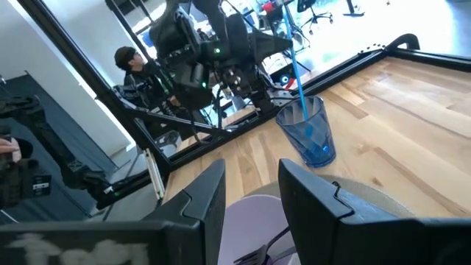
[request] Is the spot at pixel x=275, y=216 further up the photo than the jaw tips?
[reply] No.
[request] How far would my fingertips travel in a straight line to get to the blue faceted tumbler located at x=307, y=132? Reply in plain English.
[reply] 319 mm from the fingertips.
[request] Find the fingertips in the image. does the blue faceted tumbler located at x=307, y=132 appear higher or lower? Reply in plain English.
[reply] The blue faceted tumbler located at x=307, y=132 is higher in the image.
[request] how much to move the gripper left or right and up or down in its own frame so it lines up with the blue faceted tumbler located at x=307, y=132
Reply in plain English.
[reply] Move 114 mm to the right and 90 mm down.
